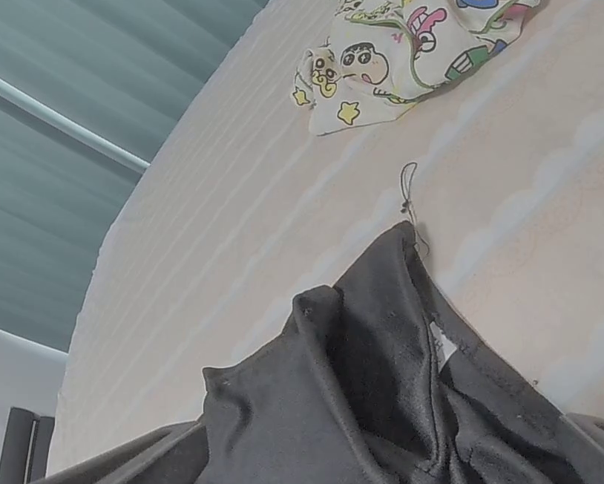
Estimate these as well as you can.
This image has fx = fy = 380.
**Need depth of point (45, 149) from the camera.**
1.57 m

**Tell me how far into the scene point (592, 384) sits, measured from the camera.**
0.11 m

**How far from the camera would you say point (442, 402) is?**
0.15 m

**what is distance of point (54, 59) to the camera**
1.35 m

**What is the depth value of point (74, 105)?**
1.48 m

**Camera-to-point (176, 15) range?**
1.34 m

**Looking at this photo, what's the depth of point (566, 59)?**
0.17 m

